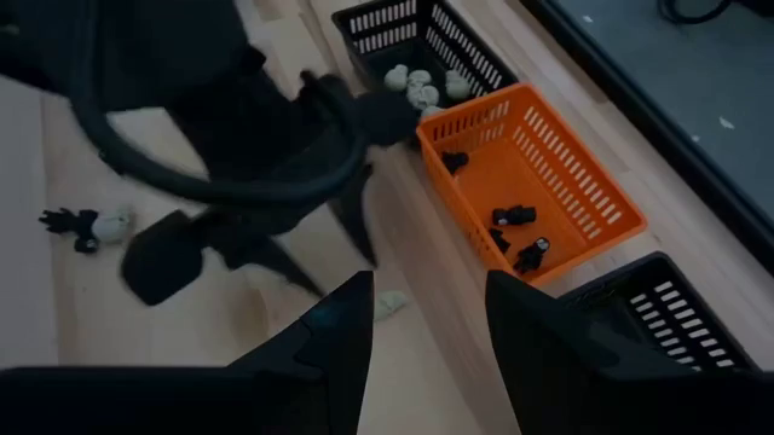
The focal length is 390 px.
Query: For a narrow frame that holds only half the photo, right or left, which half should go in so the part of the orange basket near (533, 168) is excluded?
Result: left
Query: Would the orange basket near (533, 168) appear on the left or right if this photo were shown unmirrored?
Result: right
